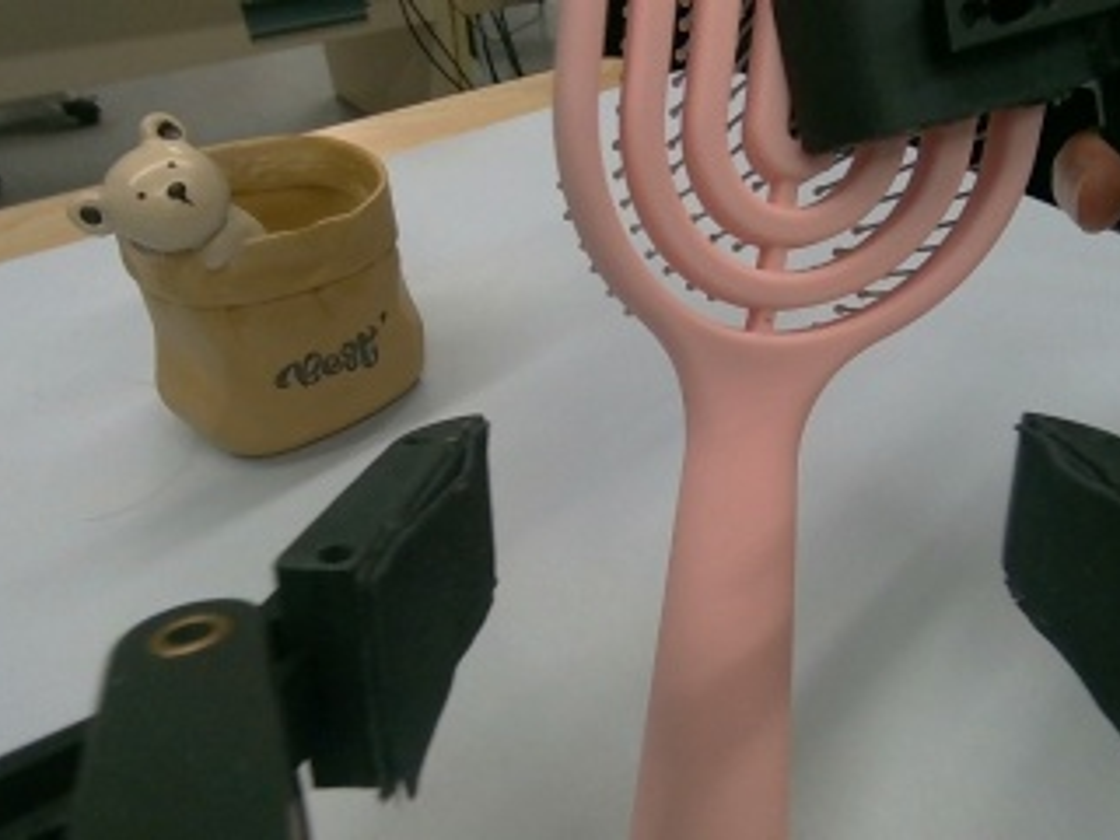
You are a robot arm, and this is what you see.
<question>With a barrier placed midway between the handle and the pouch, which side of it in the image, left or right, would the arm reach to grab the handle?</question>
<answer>right</answer>
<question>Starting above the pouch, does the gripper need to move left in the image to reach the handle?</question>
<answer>no</answer>
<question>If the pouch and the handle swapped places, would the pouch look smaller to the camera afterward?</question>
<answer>no</answer>
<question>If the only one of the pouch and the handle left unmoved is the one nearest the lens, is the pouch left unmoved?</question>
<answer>no</answer>
